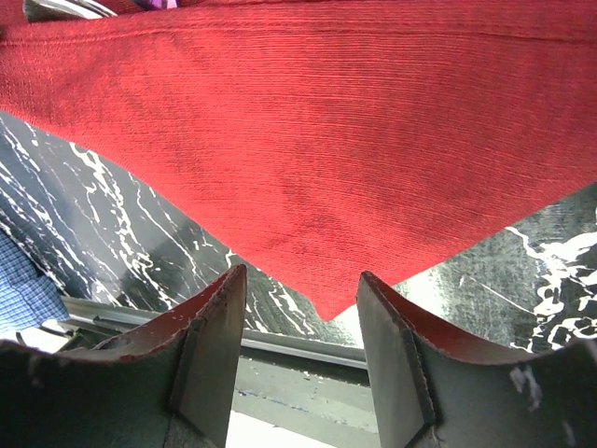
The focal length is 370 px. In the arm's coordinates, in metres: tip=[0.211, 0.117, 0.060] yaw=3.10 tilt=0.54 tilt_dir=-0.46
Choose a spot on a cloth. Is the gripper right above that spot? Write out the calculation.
Cloth: at (340, 137)
Going straight down, the gripper lands at: (339, 221)
Gap right in the image ≈ -0.003 m
Gap up in the image ≈ 0.042 m
Image right, in the arm's axes = (cos(yaw), sin(yaw)) = (cos(3.10), sin(3.10)) = (-0.999, 0.042)
Image up, in the arm's axes = (-sin(yaw), cos(yaw)) = (-0.042, -0.999)
Move = gap right · image right + gap up · image up = -0.003 · (-0.999, 0.042) + 0.042 · (-0.042, -0.999) = (0.001, -0.042) m
Target = tip + move = (0.211, 0.117) + (0.001, -0.042) = (0.212, 0.075) m
Distance to move = √(0.001² + (-0.042)²) = 0.042 m
Lined up (within 0.02 m)? 0.042 ≥ 0.02, so no
